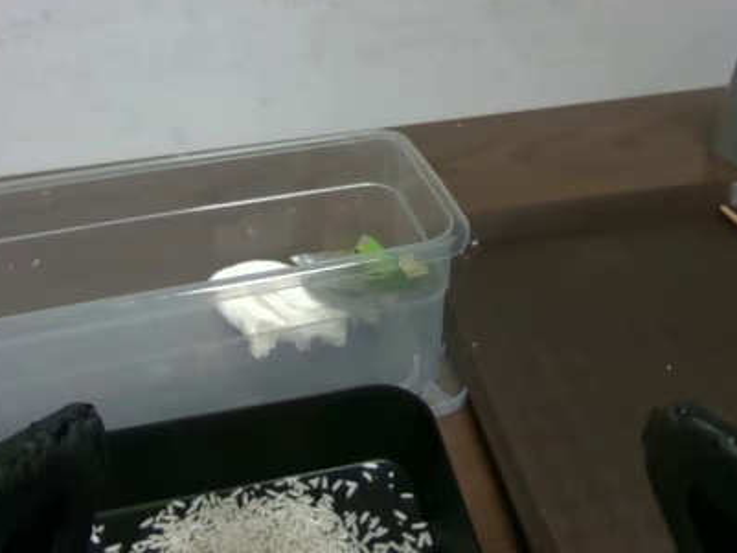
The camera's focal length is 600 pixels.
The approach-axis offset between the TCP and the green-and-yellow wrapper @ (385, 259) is one hundred fifty-one millimetres.
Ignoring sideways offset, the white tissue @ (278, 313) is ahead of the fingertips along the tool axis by one hundred forty-four millimetres.
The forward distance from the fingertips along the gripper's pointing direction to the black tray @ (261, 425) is one hundred twenty-four millimetres.
